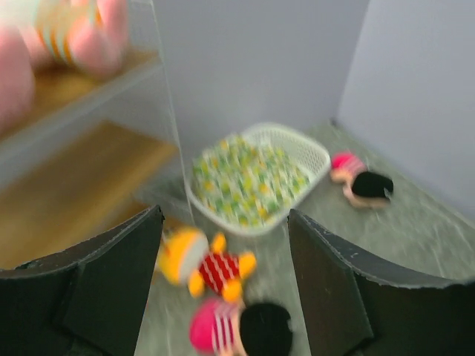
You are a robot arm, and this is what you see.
| the animal located at (208, 268) depth along approach from fingertips (metres) | 0.14 |
| the doll located at (245, 329) lateral displacement from the fingertips (metres) | right: 0.02 |
| hand lateral shift for the animal located at (208, 268) (metres) | left: 0.05 |
| depth to the doll located at (245, 329) (metres) | 0.46 |
